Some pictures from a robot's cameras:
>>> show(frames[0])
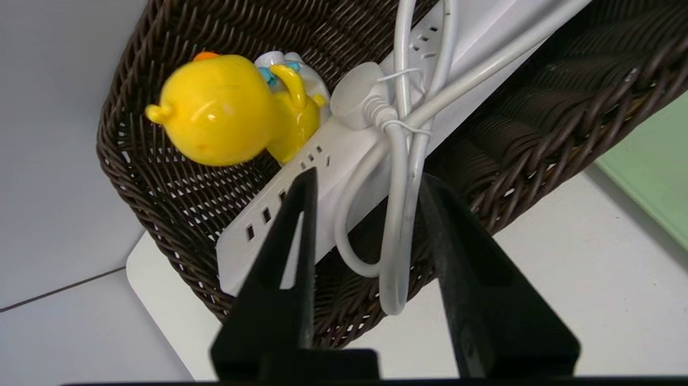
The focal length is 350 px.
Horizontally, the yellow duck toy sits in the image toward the left.
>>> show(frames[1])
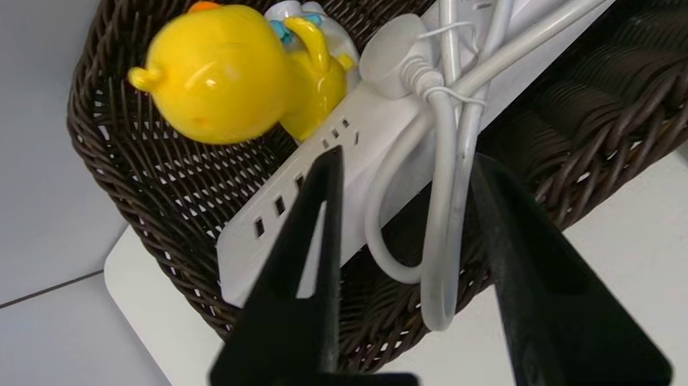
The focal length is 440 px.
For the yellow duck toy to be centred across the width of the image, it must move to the right.
